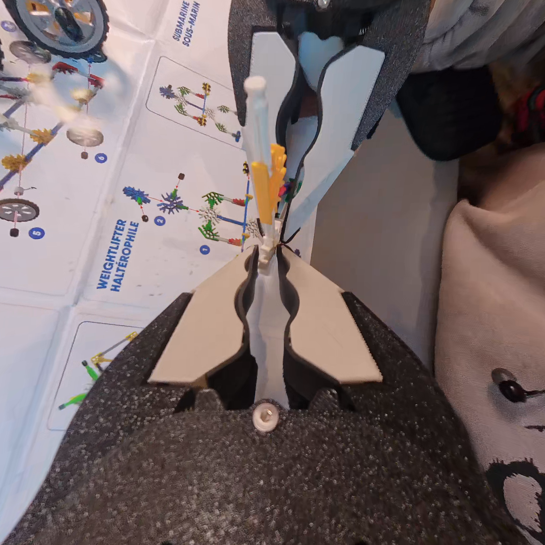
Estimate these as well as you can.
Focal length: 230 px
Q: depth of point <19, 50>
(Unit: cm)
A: 13.4 cm.
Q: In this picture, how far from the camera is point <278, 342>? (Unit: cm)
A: 17.0 cm.
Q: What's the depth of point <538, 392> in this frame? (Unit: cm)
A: 15.2 cm.
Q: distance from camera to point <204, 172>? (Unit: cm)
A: 16.6 cm.
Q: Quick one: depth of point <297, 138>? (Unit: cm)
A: 19.8 cm.
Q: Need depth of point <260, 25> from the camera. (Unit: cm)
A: 11.2 cm.
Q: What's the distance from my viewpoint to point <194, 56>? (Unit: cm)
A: 17.2 cm.
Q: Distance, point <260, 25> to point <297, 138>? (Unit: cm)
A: 9.1 cm.
